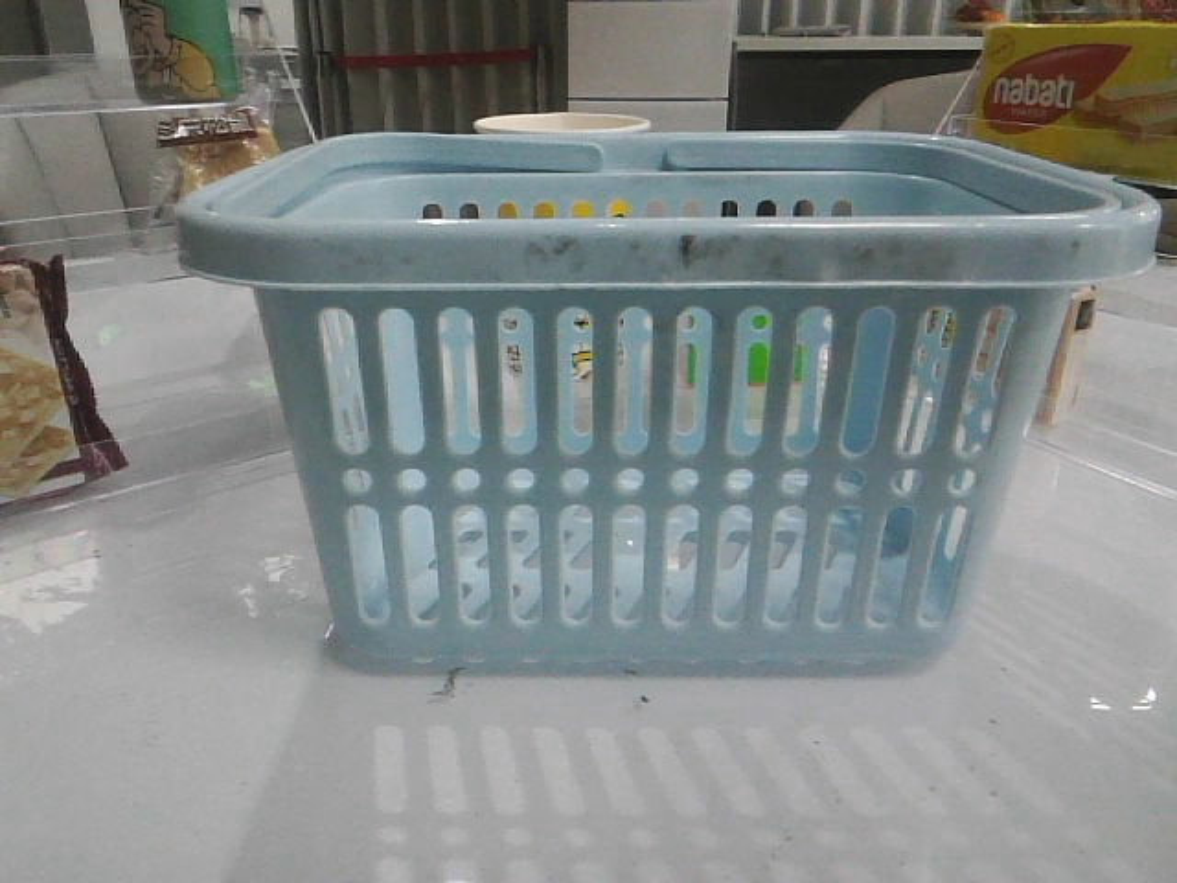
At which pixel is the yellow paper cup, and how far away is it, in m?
(547, 124), 0.681 m
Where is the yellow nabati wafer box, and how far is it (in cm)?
(1100, 96), 58.1 cm
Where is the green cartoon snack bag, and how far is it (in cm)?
(179, 50), 58.9 cm
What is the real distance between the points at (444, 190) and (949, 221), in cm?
27.9
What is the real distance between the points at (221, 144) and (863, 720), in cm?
51.0
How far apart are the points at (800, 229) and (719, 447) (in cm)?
8.3
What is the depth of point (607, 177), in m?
0.463
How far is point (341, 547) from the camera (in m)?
0.331
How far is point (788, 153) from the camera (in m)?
0.458
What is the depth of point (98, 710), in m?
0.341
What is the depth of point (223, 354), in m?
0.711
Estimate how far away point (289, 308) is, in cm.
29.0
